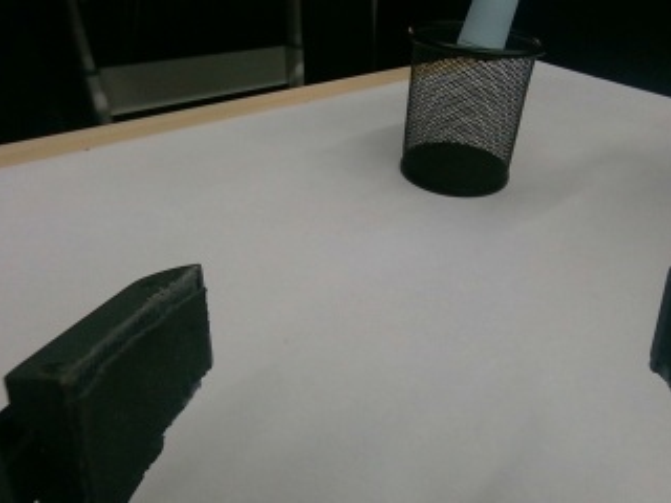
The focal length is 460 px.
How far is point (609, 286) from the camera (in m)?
0.258
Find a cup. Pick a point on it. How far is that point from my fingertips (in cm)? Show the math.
Where the fingertips would meet: at (428, 281), depth ~ 11.4 cm
Cup: at (468, 84), depth ~ 27.7 cm
Forward = object depth - fingertip depth = 27.7 - 11.4 = 16.3 cm
Right of the fingertips ~ 3.8 cm
Down from the fingertips ~ -10.9 cm
Distance = sqrt(forward**2 + right**2 + down**2) = sqrt(16.3**2 + 3.8**2 + (-10.9)**2) = 20.0 cm
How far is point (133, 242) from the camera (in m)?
0.253
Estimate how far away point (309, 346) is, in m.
0.204
